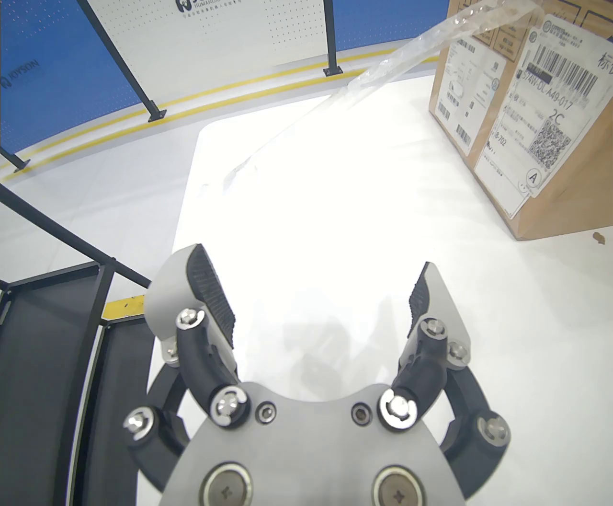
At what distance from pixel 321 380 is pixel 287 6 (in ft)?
7.20

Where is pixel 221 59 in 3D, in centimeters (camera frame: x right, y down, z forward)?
(-69.2, -146.0, 164.8)

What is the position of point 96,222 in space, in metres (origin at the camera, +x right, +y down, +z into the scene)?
(-1.160, -0.166, 1.165)

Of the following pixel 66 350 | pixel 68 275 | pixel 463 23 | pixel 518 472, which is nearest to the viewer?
pixel 518 472

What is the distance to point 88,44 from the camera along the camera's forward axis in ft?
3.67

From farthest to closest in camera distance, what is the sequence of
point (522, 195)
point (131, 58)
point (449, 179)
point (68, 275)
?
point (131, 58) > point (68, 275) > point (449, 179) > point (522, 195)

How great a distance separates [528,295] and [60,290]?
0.83 meters

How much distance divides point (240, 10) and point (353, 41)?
833mm

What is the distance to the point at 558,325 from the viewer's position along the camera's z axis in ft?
0.54

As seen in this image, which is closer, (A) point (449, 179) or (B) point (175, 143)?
(A) point (449, 179)

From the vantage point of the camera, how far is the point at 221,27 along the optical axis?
1476 millimetres

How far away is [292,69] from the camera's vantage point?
5.971 ft

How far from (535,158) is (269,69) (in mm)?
2223

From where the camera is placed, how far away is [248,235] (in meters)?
0.26

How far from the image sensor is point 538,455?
0.13m

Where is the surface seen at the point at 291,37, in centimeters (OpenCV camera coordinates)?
(-16.0, -158.7, 160.5)

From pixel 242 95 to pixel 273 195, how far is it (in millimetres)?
1907

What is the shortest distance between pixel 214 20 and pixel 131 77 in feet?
2.21

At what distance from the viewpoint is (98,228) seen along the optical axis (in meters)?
1.13

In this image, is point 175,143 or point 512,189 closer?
point 512,189

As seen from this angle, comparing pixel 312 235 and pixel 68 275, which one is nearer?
pixel 312 235

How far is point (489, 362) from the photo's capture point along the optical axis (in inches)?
6.30

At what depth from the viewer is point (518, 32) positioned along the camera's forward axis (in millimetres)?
149
